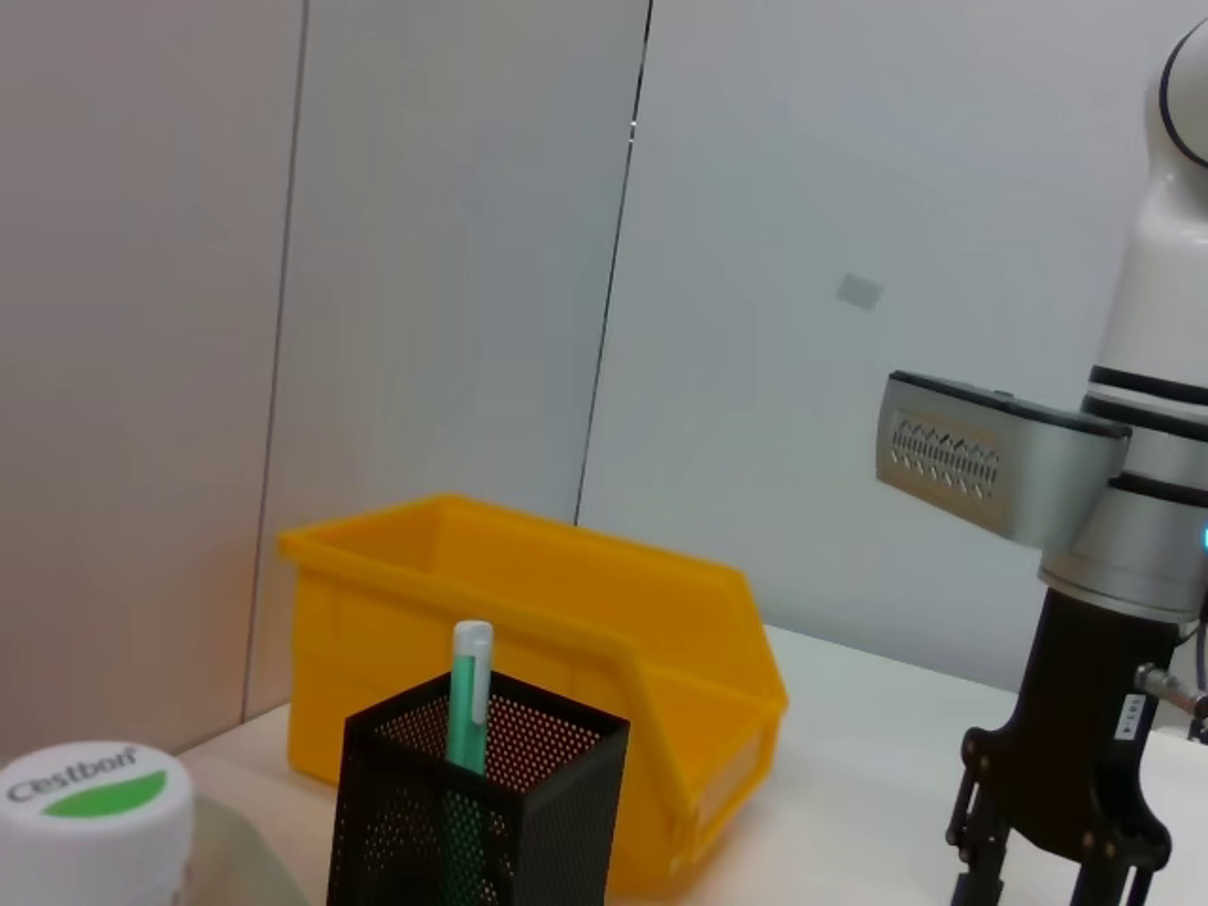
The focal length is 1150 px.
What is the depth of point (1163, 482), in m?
0.394
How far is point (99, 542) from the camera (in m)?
0.491
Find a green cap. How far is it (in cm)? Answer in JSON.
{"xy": [95, 799], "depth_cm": 18.4}
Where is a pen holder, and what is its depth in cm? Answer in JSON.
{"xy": [472, 810], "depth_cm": 35.8}
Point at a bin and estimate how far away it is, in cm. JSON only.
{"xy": [565, 621], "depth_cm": 47.5}
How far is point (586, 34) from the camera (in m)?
0.806
